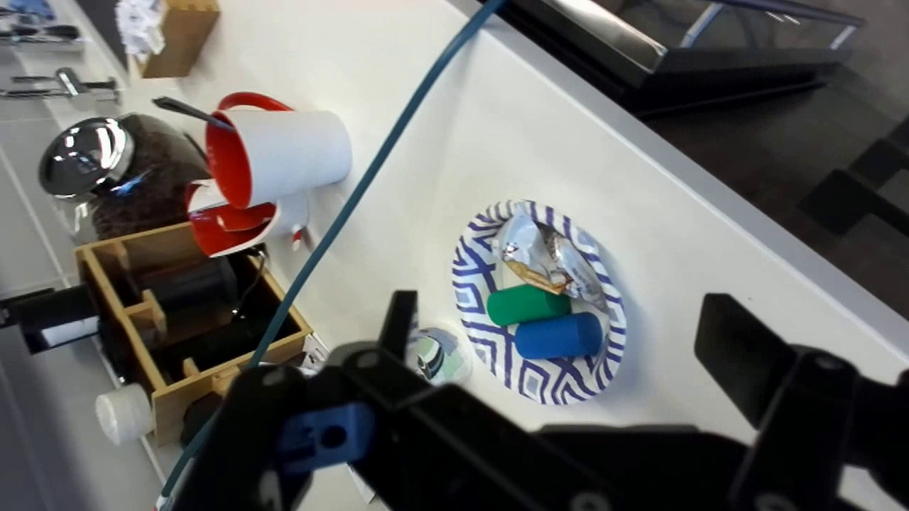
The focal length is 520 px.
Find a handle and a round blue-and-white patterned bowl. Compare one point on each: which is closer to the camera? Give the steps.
Handle: at (241, 98), depth ≈ 53.7 cm
Round blue-and-white patterned bowl: at (554, 380), depth ≈ 38.6 cm
Comparison: 38.6 < 53.7
Closer to the camera: round blue-and-white patterned bowl
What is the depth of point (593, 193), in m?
0.349
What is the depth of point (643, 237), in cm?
33.2
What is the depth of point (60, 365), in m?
0.735
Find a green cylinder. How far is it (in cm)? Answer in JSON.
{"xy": [522, 304], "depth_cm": 38.7}
